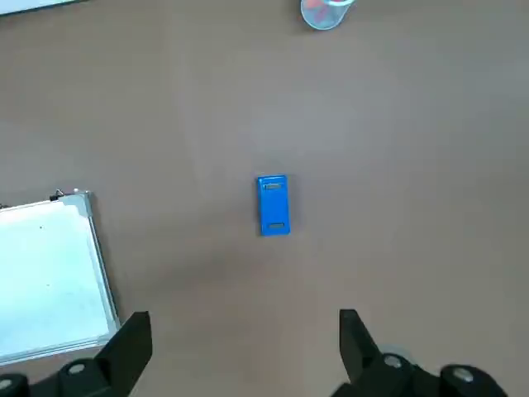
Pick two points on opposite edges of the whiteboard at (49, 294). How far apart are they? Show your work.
Actual size ≈ 29.1 cm
Edges: (32, 204), (60, 351)
Size in the image = √((60 − 32)² + (351 − 204)²) = 150 px
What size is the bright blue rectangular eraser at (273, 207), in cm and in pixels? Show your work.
Actual size ≈ 10.6 cm
Edges: (271, 176), (275, 234)
Size in the image = √((275 − 271)² + (234 − 176)²) = 58 px
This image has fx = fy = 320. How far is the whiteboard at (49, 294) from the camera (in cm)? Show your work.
Distance from the camera = focal length × actual size / size in the image = 320 × 29.1 / 150 = 62.1 cm
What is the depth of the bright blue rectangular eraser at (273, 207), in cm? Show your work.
Distance from the camera = focal length × actual size / size in the image = 320 × 10.6 / 58 = 58.5 cm
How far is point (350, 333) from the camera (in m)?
0.118
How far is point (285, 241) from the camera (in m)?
0.617
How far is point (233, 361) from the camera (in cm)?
64.1
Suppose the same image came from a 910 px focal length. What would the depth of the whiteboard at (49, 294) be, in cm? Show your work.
Distance from the camera = focal length × actual size / size in the image = 910 × 29.1 / 150 = 176.5 cm
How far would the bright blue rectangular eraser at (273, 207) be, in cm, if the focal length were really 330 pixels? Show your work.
Distance from the camera = focal length × actual size / size in the image = 330 × 10.6 / 58 = 60.3 cm
